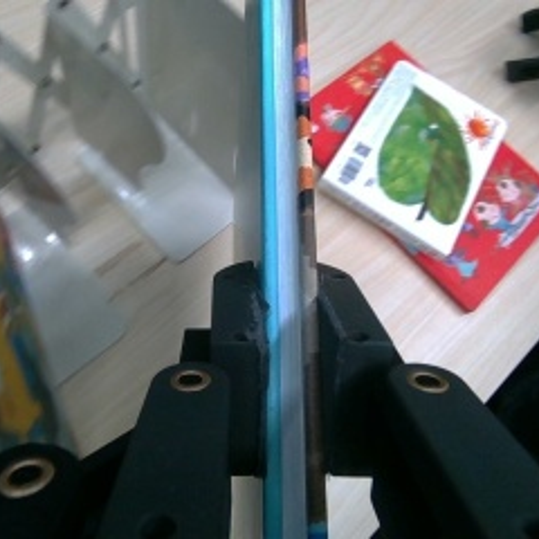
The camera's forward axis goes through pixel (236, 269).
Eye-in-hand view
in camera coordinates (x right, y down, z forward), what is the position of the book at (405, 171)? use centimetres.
(15.4, -8.9, 44.2)

